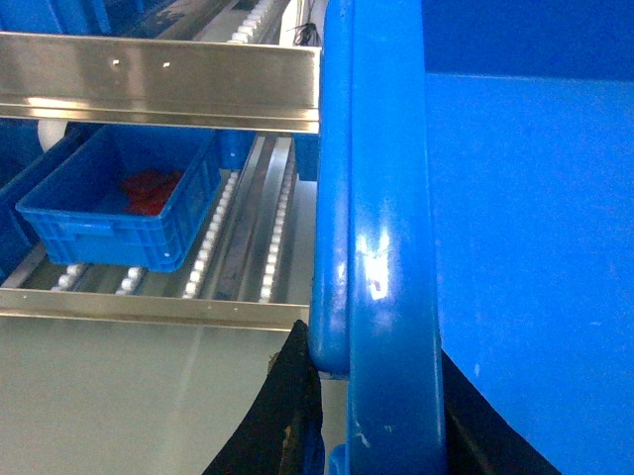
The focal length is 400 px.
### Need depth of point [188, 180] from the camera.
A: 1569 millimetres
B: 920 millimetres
B

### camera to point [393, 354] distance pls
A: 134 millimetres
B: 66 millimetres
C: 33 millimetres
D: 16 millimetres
B

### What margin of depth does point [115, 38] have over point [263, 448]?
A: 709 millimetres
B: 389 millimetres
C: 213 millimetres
B

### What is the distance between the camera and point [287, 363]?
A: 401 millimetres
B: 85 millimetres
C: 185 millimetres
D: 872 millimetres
B

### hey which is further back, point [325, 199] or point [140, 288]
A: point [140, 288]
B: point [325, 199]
A

